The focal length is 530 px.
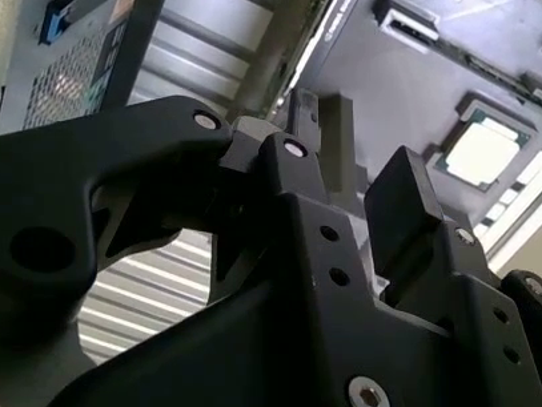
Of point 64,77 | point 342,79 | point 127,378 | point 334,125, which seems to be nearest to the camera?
point 127,378

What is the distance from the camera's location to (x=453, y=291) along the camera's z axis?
95mm

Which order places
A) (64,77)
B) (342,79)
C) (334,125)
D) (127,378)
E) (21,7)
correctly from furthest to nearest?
(342,79), (334,125), (64,77), (21,7), (127,378)

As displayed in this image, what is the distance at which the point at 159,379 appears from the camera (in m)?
0.064

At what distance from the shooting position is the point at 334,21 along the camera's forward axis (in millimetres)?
257

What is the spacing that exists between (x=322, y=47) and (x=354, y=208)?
8.6 centimetres

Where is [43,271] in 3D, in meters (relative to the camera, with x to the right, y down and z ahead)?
(-0.027, 0.008, 0.068)

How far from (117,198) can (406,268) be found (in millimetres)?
66

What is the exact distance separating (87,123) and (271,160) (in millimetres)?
35

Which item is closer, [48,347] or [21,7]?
[48,347]

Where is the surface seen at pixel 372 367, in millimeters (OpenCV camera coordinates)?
(13, 21, 68)

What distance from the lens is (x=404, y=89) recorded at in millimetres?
350

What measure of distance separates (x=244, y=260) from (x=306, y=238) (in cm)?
2.2

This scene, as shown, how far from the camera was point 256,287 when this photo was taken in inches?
3.30

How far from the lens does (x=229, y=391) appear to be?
0.067 m

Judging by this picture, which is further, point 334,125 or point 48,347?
point 334,125

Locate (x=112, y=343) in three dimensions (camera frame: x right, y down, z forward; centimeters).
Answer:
(-15.3, 13.6, 54.6)

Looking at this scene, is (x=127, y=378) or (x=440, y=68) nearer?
(x=127, y=378)

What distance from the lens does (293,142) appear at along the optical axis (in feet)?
0.380

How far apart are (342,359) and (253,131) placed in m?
0.069

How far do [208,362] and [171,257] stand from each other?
412 millimetres

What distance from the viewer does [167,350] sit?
0.222 feet

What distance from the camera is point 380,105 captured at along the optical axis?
0.359 meters
